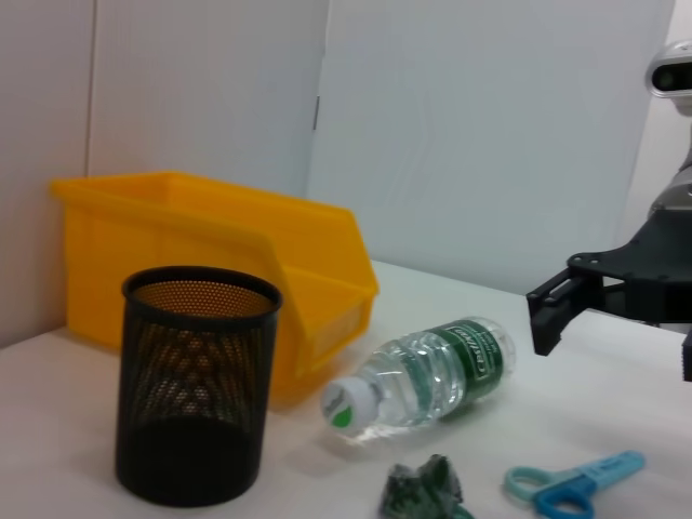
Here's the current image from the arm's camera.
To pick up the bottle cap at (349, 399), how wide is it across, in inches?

~1.3 inches

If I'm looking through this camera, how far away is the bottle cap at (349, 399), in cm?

~38.8 centimetres

